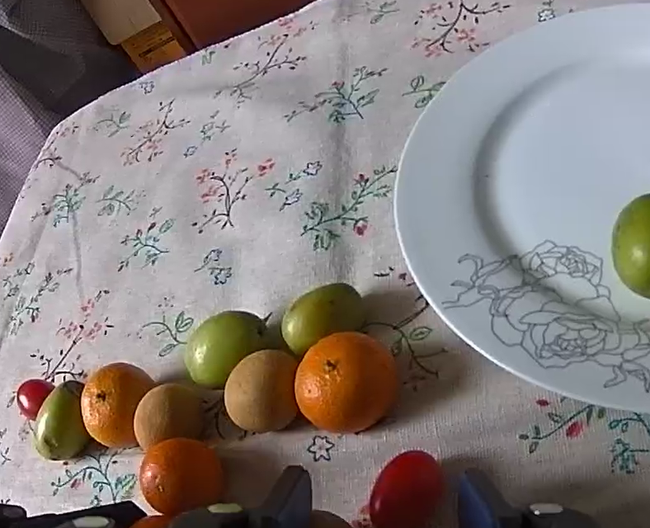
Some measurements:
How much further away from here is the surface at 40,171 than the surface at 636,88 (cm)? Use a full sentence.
The front-to-back separation from the surface at 636,88 back to the surface at 40,171 is 19.9 centimetres.

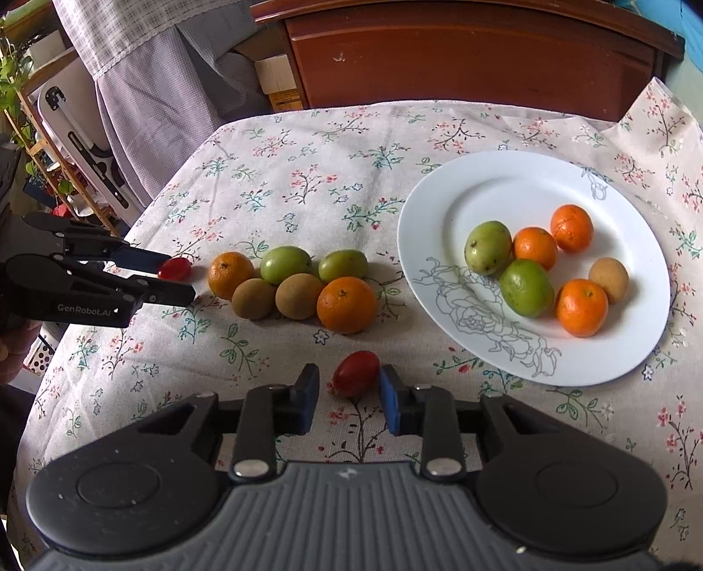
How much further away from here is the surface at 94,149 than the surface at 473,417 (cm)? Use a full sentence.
The front-to-back separation from the surface at 473,417 back to the surface at 94,149 is 48.1 centimetres.

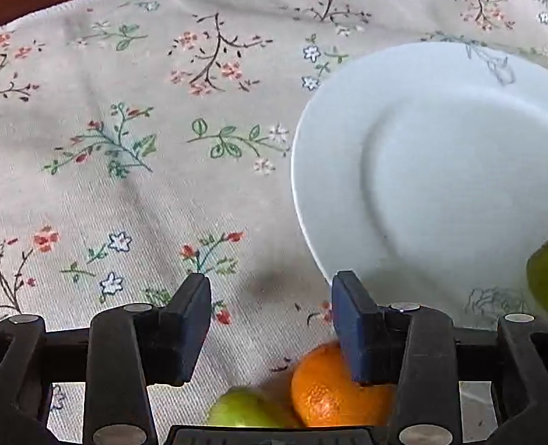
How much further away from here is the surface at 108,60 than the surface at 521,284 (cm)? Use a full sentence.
The front-to-back separation from the surface at 521,284 back to the surface at 108,60 is 5.0 centimetres.

